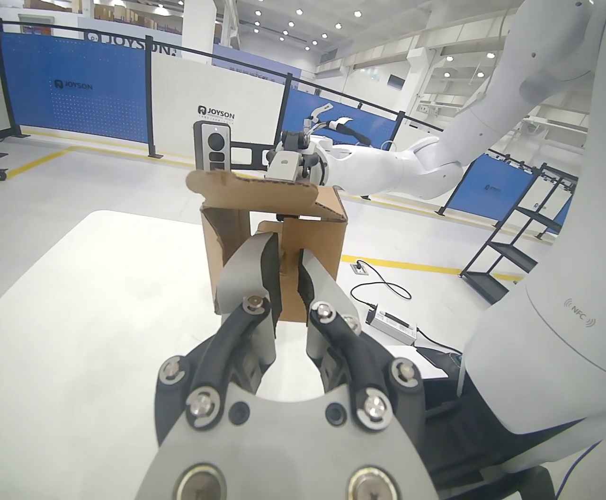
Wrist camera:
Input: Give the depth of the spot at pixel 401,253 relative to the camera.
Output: 2165 mm
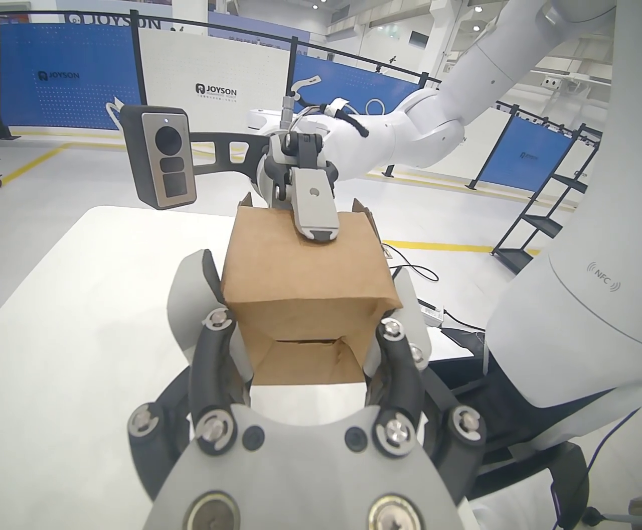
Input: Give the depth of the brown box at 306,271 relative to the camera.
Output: 105 mm
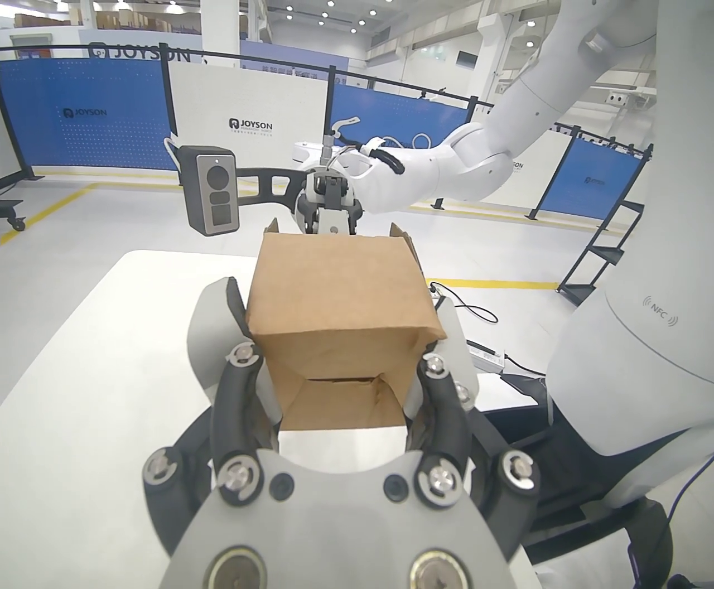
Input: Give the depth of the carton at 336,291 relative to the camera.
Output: 108 mm
